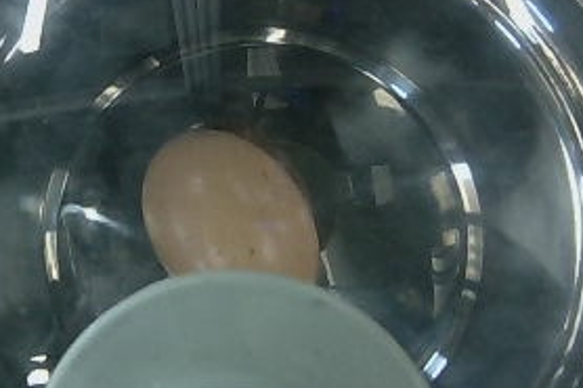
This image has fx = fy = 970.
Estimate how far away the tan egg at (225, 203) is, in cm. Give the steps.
True size: about 4.8 cm
Opposite edges: (144, 199), (310, 209)
Size in pixels = sqrt((310 - 144)^2 + (209 - 199)^2) = 166 px
Depth = focal length * true size / size in pixels = 970 * 4.8 / 166 = 28.0 cm
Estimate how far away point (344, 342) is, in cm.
16.3
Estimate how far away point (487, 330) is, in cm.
28.4
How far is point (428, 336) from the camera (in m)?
0.29
